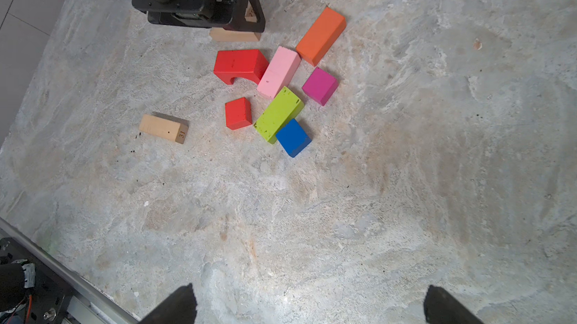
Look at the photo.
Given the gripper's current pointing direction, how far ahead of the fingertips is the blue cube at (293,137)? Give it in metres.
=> 0.192 metres
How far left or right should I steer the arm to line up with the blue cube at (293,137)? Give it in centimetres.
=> Left: 1.4 centimetres
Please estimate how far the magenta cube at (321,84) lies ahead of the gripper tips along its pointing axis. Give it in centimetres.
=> 21.8 centimetres
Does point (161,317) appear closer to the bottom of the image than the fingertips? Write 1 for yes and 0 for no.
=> 1
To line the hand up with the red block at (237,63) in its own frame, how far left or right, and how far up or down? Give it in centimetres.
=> Left: 8.5 centimetres, then up: 6.2 centimetres
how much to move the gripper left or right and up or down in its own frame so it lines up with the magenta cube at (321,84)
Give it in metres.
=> Right: 0.018 metres, then up: 0.045 metres
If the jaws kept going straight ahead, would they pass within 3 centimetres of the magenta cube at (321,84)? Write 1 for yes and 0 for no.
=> 0
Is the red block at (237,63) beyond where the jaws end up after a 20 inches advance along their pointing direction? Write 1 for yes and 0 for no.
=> 0
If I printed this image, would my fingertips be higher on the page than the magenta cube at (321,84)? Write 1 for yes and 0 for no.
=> 0
